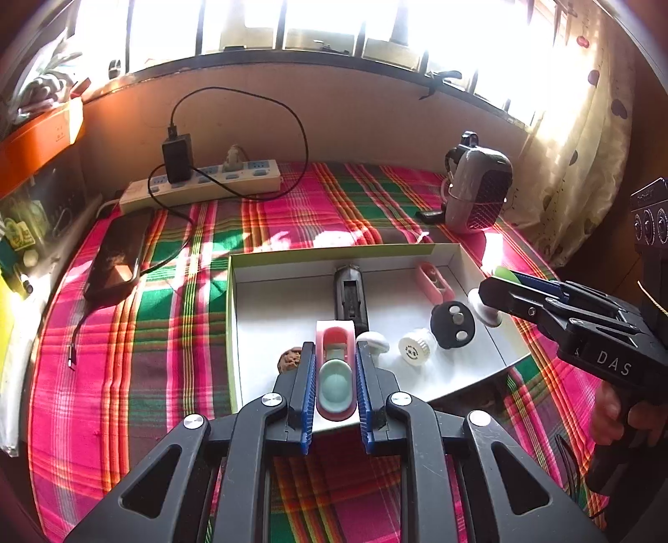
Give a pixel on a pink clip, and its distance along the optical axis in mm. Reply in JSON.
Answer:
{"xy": [334, 378], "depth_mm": 103}

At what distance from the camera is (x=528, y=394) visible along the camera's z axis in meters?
0.184

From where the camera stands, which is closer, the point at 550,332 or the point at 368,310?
the point at 550,332

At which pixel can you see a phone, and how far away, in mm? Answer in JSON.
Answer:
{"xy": [117, 259], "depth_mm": 210}

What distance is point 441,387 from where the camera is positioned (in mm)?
184

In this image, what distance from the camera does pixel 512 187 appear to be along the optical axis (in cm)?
60.2

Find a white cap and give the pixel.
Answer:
(373, 339)

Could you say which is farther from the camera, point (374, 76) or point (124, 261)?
point (374, 76)

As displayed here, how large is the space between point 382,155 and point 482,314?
17.19 inches

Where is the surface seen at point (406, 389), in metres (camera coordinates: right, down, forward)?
(0.055, 0.081, 0.181)

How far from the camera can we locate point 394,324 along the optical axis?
221mm

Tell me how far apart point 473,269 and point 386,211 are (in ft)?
0.530

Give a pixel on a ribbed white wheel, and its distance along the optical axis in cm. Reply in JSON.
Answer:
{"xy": [415, 347], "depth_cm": 18.3}

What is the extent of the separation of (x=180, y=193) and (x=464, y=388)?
1.294 ft

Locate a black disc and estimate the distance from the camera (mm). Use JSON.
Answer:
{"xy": [452, 325], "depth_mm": 208}

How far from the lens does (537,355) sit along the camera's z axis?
0.216 metres

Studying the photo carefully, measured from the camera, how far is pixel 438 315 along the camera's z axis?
0.715 ft

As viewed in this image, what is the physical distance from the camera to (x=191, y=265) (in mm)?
237

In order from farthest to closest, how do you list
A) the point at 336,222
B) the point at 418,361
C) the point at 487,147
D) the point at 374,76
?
the point at 487,147, the point at 374,76, the point at 336,222, the point at 418,361

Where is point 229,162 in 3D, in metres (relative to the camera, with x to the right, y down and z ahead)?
(-0.157, -0.182, 0.334)

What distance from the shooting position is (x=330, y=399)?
0.327ft

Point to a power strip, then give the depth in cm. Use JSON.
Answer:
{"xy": [200, 183], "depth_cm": 30.9}

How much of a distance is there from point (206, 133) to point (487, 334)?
51.0 cm
